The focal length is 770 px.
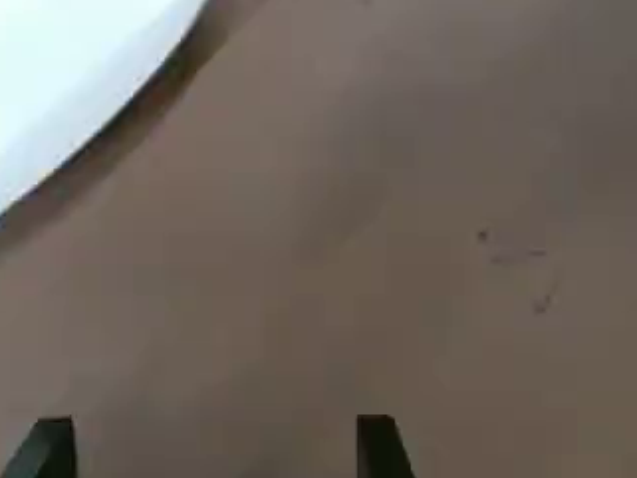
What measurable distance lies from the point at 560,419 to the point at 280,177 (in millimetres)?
116

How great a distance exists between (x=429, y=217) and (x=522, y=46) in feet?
0.196

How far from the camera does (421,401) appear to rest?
0.253 m

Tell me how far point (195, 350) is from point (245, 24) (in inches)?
4.17

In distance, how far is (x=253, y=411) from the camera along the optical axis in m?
0.254

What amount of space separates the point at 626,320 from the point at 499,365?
4.1 cm

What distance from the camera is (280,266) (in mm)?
247

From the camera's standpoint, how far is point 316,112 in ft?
0.788

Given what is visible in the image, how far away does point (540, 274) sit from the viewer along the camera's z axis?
24.6 centimetres

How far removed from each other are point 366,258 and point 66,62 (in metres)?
0.114

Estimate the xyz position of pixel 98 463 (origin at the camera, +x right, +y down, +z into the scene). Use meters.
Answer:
(-0.073, 0.074, 0.258)

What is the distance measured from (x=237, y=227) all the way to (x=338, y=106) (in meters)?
0.050

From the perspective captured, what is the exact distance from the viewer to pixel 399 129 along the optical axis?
240 millimetres

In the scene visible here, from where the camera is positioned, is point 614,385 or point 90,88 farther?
point 614,385

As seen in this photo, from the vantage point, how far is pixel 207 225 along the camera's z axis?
24.6 cm

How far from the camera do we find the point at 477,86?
23.8 centimetres

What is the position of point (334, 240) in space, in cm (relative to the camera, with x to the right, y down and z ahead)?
(0.5, 0.0, 24.6)

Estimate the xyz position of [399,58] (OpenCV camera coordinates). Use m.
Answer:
(0.025, -0.056, 0.237)

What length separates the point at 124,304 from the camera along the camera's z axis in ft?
0.821

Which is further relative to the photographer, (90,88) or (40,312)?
(40,312)
